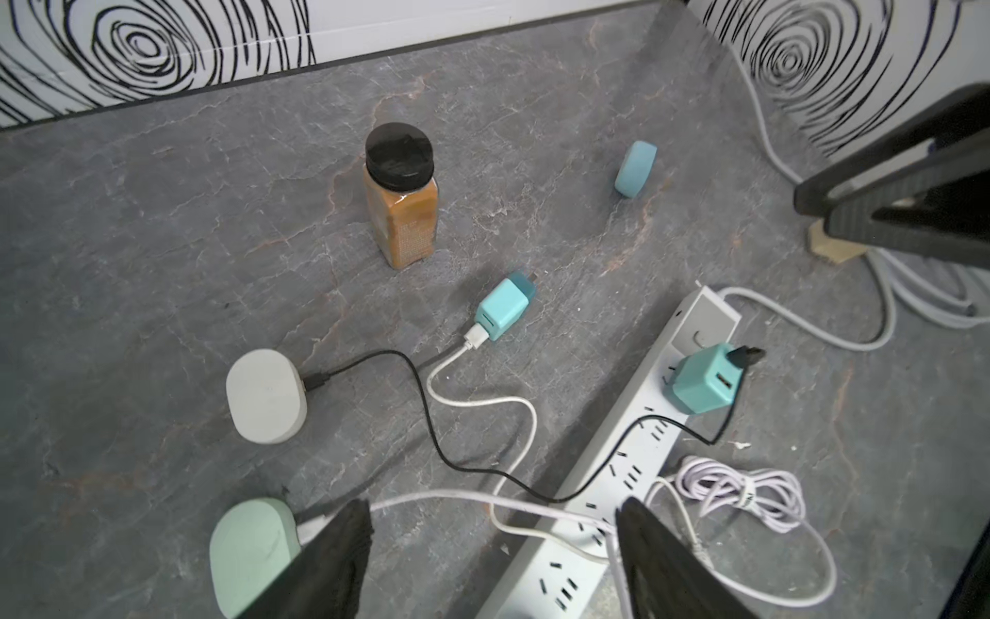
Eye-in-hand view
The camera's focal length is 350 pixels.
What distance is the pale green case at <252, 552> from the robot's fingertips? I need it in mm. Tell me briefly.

Approximately 190 mm.

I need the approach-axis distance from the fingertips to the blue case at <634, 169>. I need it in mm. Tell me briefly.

Looks like 323 mm.

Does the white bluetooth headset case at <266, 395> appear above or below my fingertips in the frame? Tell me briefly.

In the frame, the white bluetooth headset case at <266, 395> is above the fingertips.

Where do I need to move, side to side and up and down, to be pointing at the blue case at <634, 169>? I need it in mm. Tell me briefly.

Roughly 150 mm to the right and 50 mm up.

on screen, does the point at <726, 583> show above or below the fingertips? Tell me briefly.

In the frame, the point at <726, 583> is below the fingertips.

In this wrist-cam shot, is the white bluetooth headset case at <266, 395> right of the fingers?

no

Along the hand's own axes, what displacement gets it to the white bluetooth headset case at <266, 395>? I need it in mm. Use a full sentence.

It's 148 mm to the left, 60 mm down and 118 mm forward in the gripper's frame.

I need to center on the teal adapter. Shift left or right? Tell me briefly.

Right, judging by the image.

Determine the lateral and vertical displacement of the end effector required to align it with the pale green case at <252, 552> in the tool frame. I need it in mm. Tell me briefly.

You'd move 138 mm to the left and 117 mm down.

